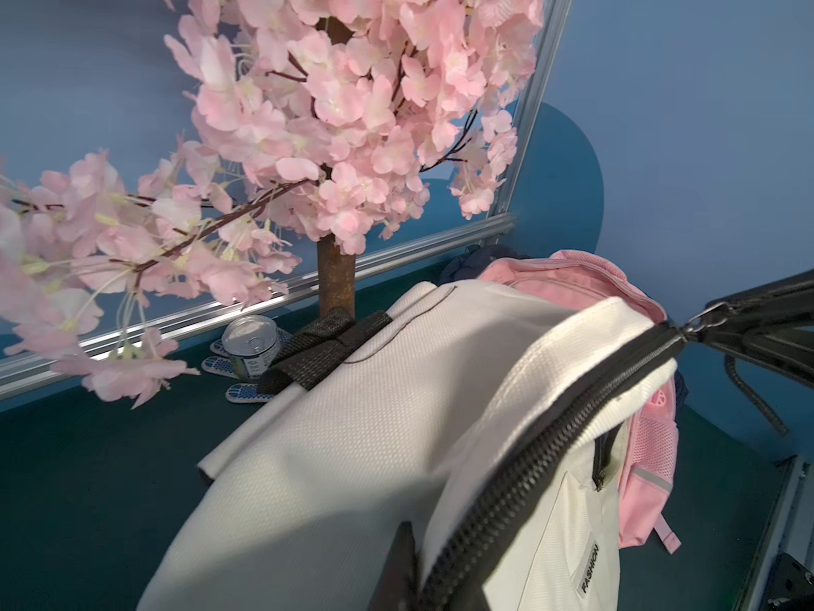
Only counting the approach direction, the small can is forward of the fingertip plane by 34.3 cm.
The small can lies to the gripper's left.
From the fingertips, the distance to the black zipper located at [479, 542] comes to 3.1 cm.
